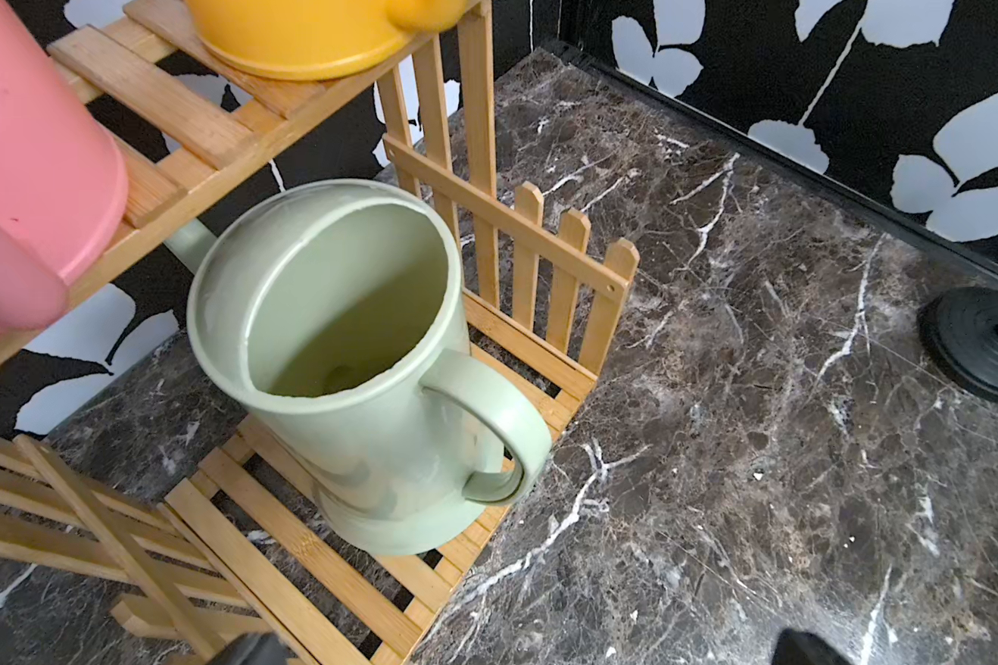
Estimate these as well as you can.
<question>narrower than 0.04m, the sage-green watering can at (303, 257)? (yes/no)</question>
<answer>no</answer>
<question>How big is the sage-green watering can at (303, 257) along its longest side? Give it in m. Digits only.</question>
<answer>0.226</answer>
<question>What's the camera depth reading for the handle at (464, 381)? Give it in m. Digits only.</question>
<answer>0.203</answer>
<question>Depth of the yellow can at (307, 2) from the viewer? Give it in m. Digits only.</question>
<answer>0.170</answer>
